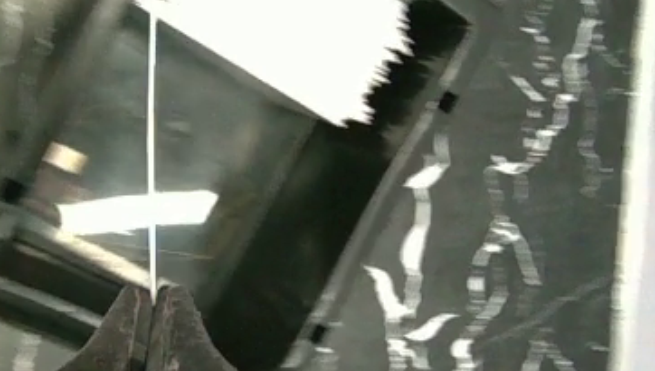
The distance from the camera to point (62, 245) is 30.4cm.
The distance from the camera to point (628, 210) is 41.7cm.
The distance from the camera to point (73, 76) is 22.8cm.
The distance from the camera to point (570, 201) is 40.2cm.
